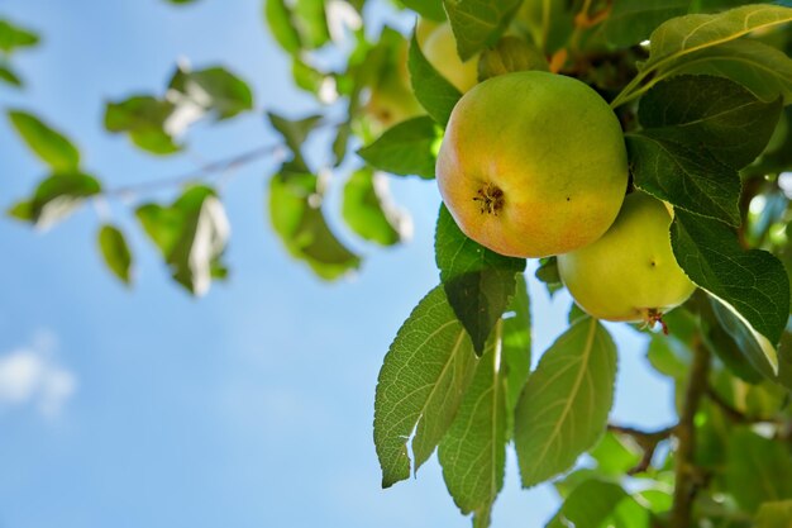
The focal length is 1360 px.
**Tell me the distance from the viewpoint to the ripe apple at (533,165). Measure in centimetres. Format: JSON**
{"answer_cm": 47.3}

**Tell me the distance from the viewpoint to the green leaf at (420,385). Measure in centimetres. Format: JSON**
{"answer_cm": 53.0}

**Tell me the distance from the viewpoint to the surface at (647,293). Measure in centimetres. Format: JSON**
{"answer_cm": 52.5}

**Tell me the distance from the viewpoint to the surface at (395,153). Measure in centimetres. Format: JSON**
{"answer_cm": 61.7}

**Tell me the distance from the viewpoint to the surface at (595,50). Measure in centimetres. Format: JSON**
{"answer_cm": 65.2}

**Tell me the distance from the viewpoint to the surface at (581,432). Measure in centimetres. Format: JSON**
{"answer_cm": 64.2}

**Not the pixel distance, the real one: how far is the green leaf at (420,385) from the ripe apple at (533,165)? Measure in centimetres. Format: JSON**
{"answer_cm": 10.6}

**For the log: distance between the surface at (395,153) and the surface at (581,432)? Measure in centimetres. Format: JSON**
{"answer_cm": 15.8}

